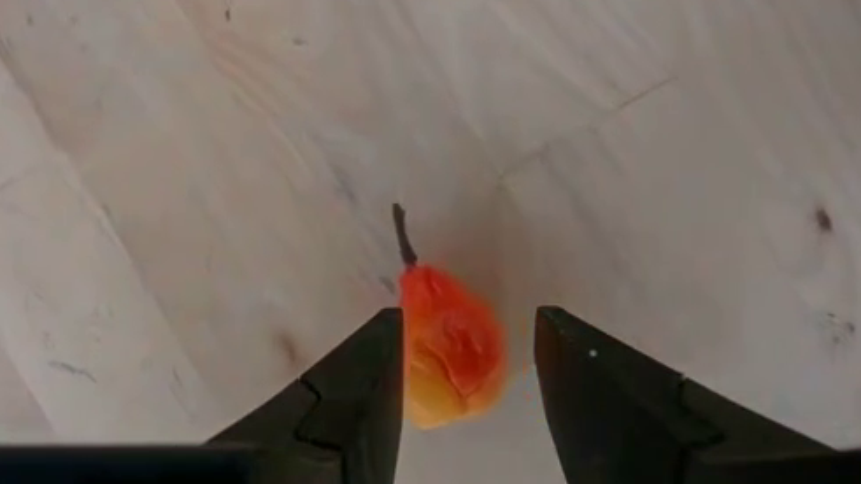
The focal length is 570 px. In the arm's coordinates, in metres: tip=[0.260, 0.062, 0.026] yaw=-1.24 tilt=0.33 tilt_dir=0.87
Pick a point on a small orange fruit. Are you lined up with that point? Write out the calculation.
Small orange fruit: pixel (448, 360)
Spot straight below the gripper: (471, 317)
Error right in the picture ~ -0.005 m
Error up in the picture ~ -0.008 m
Picture right, in the arm's axes = (cos(yaw), sin(yaw)) = (cos(-1.24), sin(-1.24)) = (0.325, -0.946)
Picture up, in the arm's axes = (-sin(yaw), cos(yaw)) = (0.946, 0.325)
Move = error right * picture right + error up * picture up = -0.005 * (0.325, -0.946) + (-0.008) * (0.946, 0.325) = (-0.009, 0.002) m
New position = tip + move = (0.260, 0.062) + (-0.009, 0.002) = (0.251, 0.064) m
Length of the move = sqrt((-0.009)**2 + 0.002**2) = 0.009 m
Lined up (within 0.02 m)? 0.009 < 0.02, so yes
